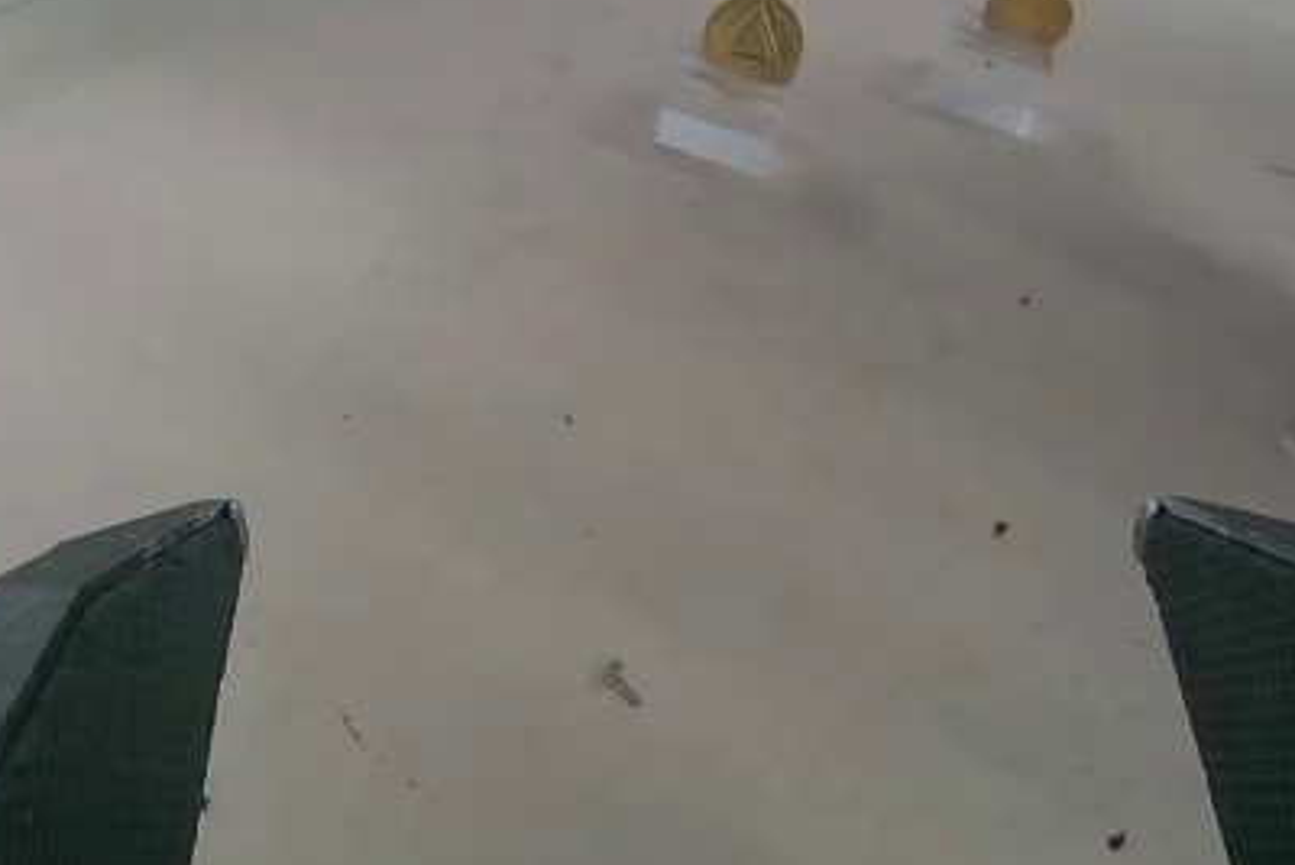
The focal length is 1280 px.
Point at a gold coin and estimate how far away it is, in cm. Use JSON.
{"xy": [752, 43], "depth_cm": 27.8}
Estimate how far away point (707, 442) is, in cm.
20.0
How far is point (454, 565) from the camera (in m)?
0.172
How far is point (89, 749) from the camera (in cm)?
7.1
